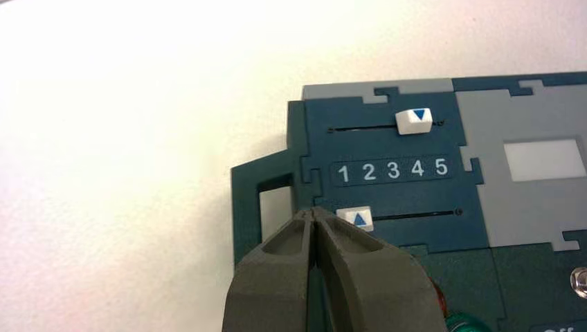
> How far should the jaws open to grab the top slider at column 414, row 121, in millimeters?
19 millimeters
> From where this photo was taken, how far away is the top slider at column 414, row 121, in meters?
0.17 meters
